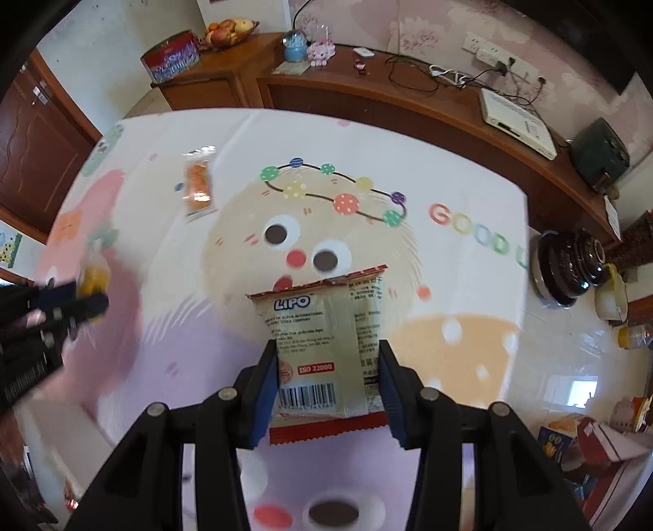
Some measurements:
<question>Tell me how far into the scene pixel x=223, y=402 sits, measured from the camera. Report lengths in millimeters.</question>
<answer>69 mm</answer>
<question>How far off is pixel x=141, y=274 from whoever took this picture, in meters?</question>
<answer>0.19 m</answer>
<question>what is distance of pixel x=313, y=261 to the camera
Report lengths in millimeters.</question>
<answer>181 mm</answer>
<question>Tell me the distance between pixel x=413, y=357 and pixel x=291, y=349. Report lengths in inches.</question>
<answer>4 in</answer>
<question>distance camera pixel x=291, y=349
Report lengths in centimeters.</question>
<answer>11 cm</answer>
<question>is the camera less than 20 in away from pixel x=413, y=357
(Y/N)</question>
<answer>Y</answer>
